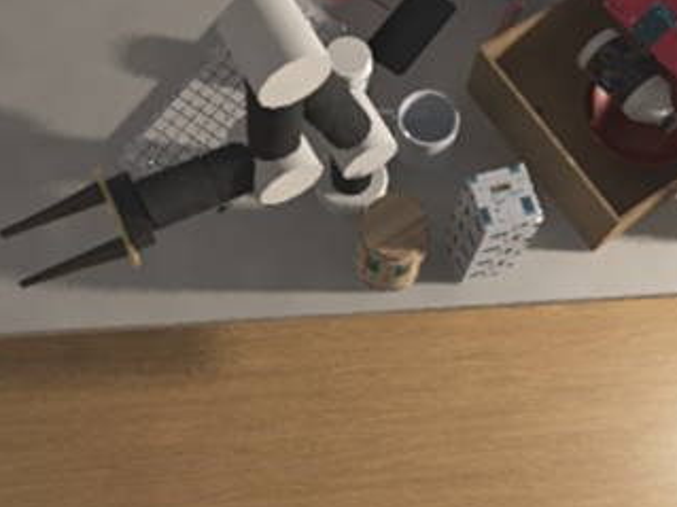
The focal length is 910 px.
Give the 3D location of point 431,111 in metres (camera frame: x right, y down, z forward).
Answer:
(0.132, -0.200, 1.255)

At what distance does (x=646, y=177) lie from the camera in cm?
126.0

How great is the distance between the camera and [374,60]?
4.304 ft

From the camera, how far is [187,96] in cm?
127.3

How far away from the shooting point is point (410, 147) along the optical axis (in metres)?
1.21

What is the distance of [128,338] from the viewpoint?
2.15 m

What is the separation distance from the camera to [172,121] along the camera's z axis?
126.4cm

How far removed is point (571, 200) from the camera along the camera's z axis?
119.5 cm

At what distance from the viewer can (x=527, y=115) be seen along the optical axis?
1172 millimetres
